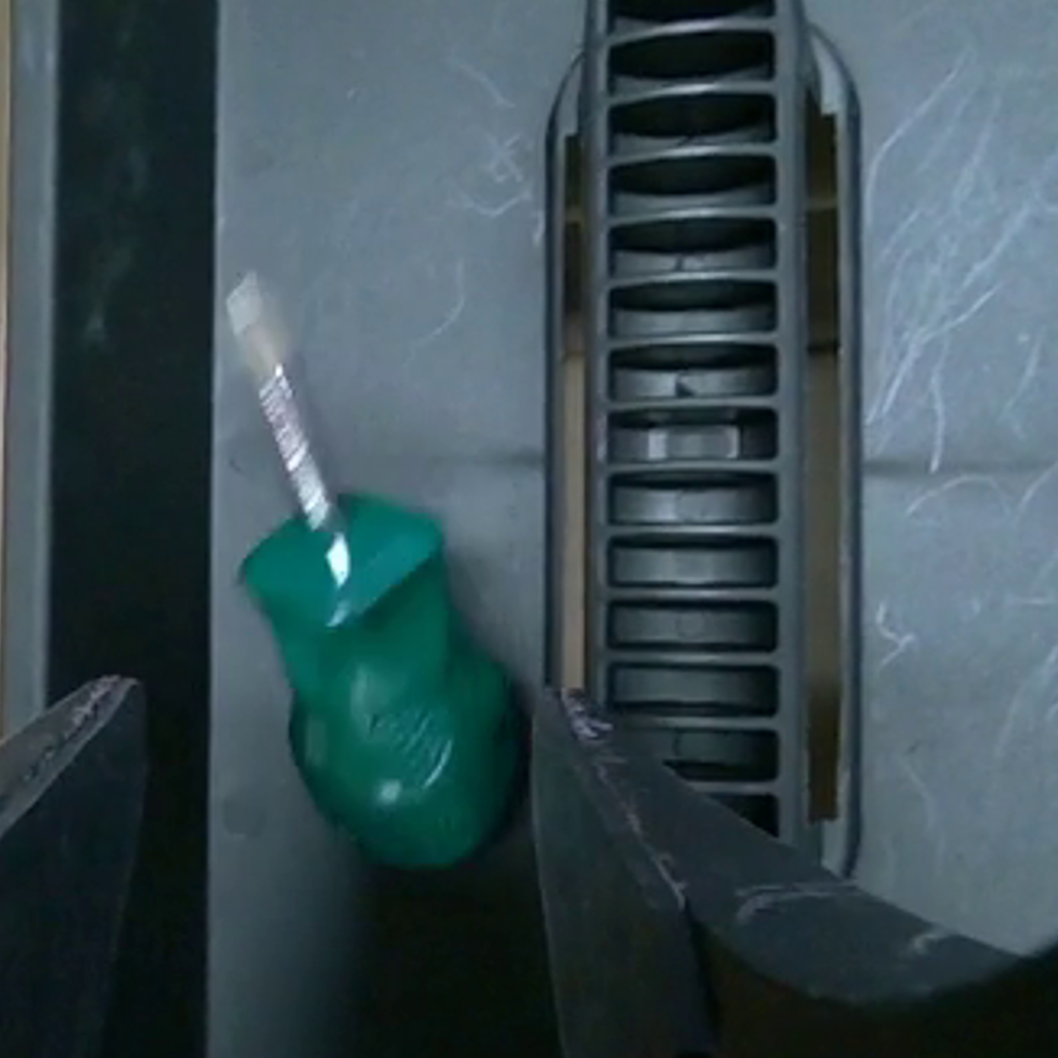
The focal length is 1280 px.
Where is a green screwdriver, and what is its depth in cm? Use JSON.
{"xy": [407, 718], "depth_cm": 19.7}
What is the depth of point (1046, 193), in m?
0.20
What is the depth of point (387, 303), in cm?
22.0
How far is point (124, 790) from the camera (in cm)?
14.0
